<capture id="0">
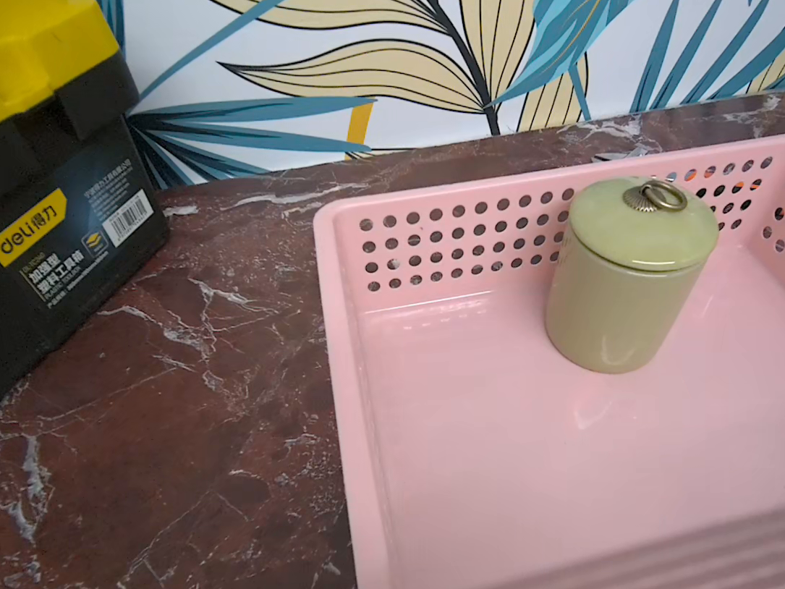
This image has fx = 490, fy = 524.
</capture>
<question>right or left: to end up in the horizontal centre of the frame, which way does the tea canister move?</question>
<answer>left</answer>
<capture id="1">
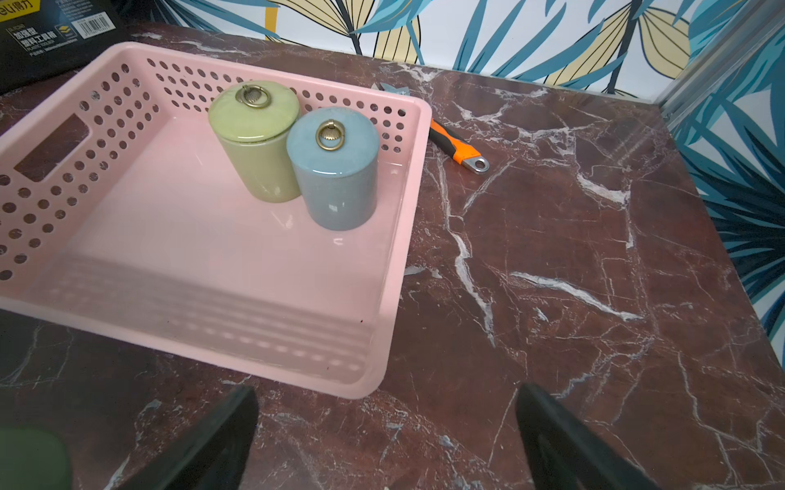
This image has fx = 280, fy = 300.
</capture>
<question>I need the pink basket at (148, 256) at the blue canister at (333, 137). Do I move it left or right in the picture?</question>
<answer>right</answer>
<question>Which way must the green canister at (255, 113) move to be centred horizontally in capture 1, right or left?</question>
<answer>right</answer>
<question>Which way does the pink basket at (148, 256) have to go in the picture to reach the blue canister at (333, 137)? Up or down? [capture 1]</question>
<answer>up</answer>
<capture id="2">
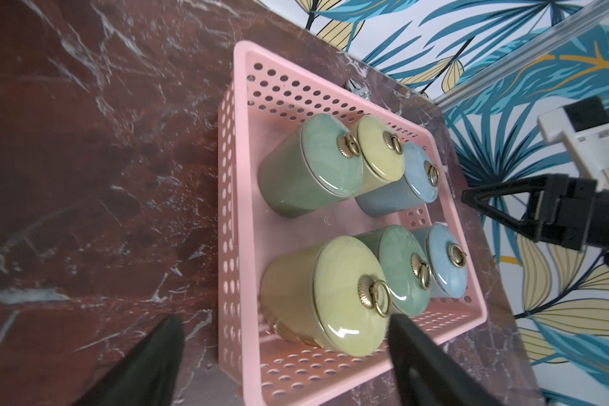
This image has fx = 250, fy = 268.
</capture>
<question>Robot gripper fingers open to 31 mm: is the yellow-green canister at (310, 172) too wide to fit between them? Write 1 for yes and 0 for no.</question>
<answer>1</answer>
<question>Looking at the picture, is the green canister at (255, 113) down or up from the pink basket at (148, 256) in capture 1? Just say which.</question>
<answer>up</answer>
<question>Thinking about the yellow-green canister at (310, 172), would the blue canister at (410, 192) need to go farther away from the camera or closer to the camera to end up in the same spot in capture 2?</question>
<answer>closer</answer>
